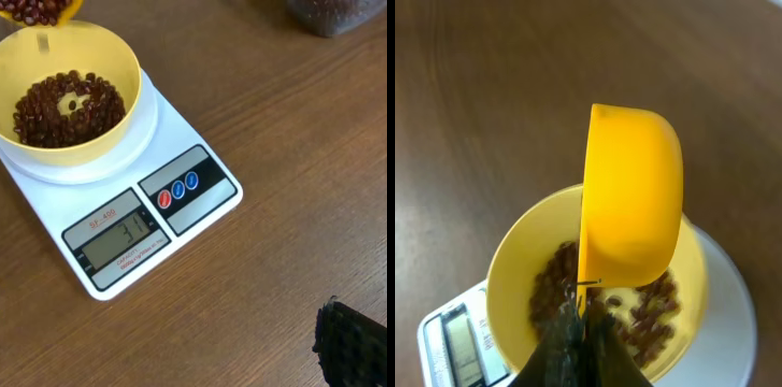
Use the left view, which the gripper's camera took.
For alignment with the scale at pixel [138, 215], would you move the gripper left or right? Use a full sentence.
In the photo, the scale at pixel [138, 215] is found to the left of the gripper.
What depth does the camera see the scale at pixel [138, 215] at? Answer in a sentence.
The distance between the camera and the scale at pixel [138, 215] comes out to 28.4 cm.
